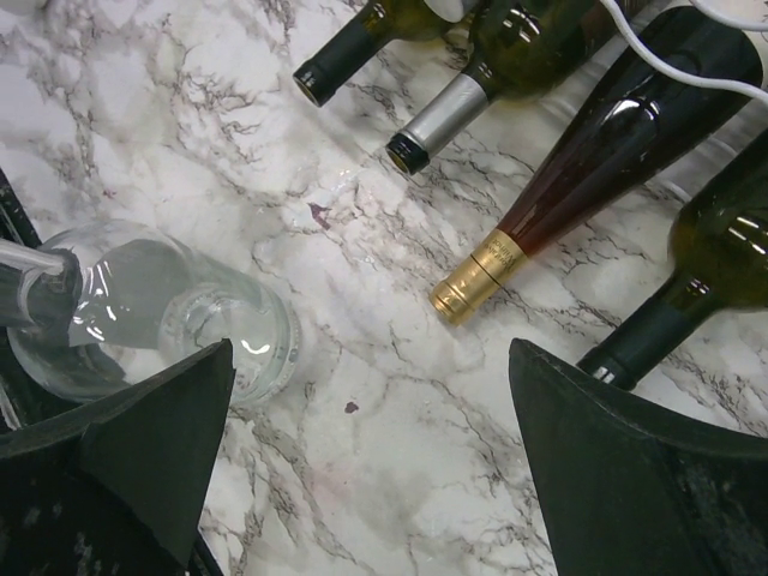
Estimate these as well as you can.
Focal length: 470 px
With the camera held level facing north, which way from centre lies the green wine bottle at (718, 237), west or east? east
If the image were rotated 180 degrees, which side of the dark green bottle at (385, 21) would the green wine bottle at (718, 237) be on, right or left? left
